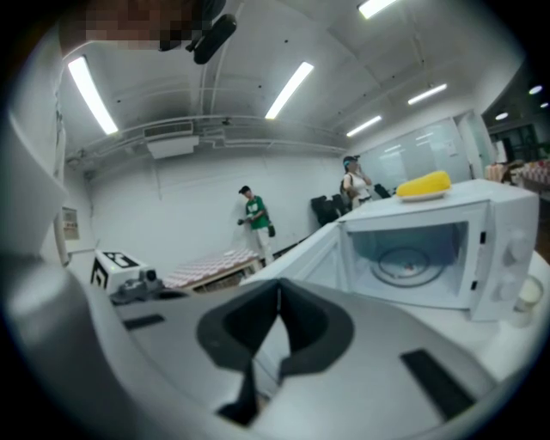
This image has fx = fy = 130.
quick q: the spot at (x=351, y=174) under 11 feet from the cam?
yes
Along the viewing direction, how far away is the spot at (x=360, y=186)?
5.3 feet
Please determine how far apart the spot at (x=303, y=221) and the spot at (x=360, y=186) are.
7.4 feet
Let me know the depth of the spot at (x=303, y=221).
12.3 feet
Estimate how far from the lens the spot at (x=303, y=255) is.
0.7 feet
